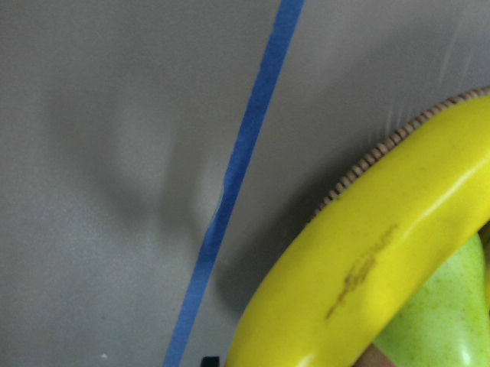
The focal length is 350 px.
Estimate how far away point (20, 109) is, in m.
0.135
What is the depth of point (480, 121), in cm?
12.3
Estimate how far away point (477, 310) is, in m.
0.133
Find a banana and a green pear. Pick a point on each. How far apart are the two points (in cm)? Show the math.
Banana: pixel (373, 246), depth ~ 11.4 cm
Green pear: pixel (441, 328), depth ~ 13.0 cm
Offset across the image ~ 4.6 cm
Depth offset = 13.0 - 11.4 = 1.6 cm
Distance = sqrt(offset across the image**2 + depth offset**2) = sqrt(4.6**2 + 1.6**2) = 4.9 cm
